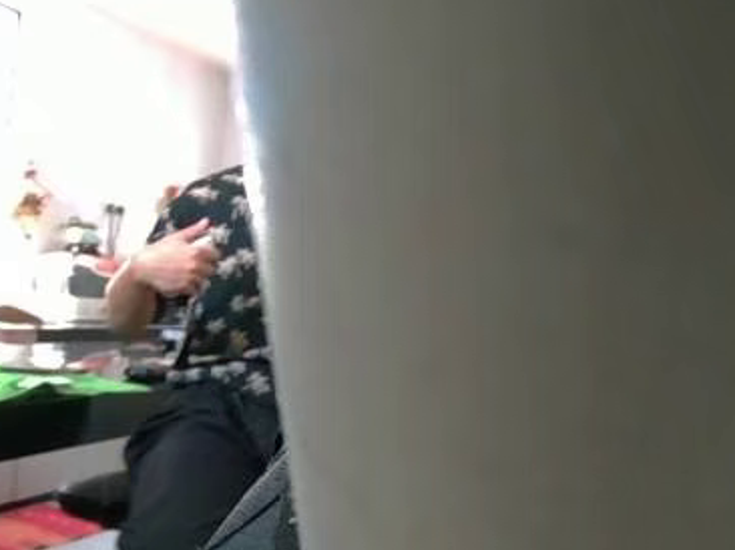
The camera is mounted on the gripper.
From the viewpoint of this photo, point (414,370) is 54 millimetres away.
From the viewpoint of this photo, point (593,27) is 44 millimetres away.
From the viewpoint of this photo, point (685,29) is 43 millimetres away.
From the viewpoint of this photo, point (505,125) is 47 millimetres away.
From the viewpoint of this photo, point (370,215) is 53 millimetres away.
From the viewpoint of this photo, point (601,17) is 44 millimetres away.
